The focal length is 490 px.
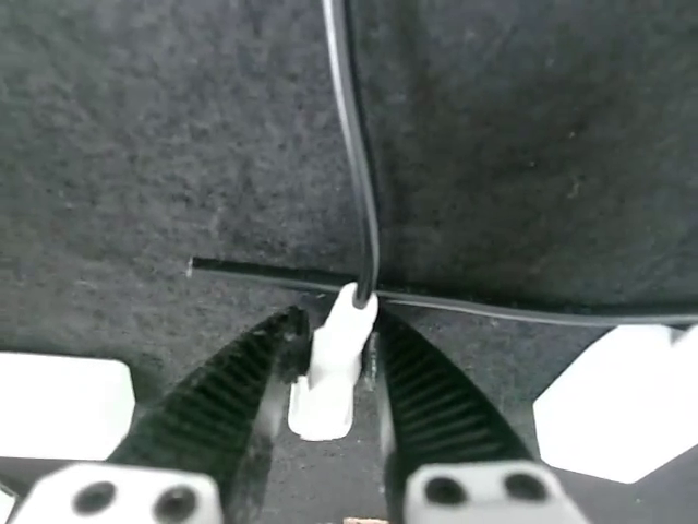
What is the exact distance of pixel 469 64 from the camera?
81mm

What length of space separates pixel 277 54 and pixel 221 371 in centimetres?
6.3

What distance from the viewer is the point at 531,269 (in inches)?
4.51

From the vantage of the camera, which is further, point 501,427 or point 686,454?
point 686,454

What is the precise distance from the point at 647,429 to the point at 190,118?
0.129 m

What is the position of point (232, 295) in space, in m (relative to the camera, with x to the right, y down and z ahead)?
(-0.028, 0.010, 0.124)

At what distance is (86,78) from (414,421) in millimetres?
83

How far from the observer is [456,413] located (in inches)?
3.64

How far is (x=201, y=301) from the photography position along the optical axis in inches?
5.00

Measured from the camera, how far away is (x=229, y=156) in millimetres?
95

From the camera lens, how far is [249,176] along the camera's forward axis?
0.098 meters

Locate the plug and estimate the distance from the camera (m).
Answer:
[333,367], 0.120 m

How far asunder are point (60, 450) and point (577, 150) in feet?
0.511

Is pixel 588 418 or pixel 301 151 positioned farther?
pixel 588 418

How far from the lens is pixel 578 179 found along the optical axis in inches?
3.79

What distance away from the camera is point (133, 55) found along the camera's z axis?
8.1 cm

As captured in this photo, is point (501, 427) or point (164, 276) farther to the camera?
point (164, 276)

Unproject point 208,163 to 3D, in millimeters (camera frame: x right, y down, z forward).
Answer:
(-26, -18, 96)
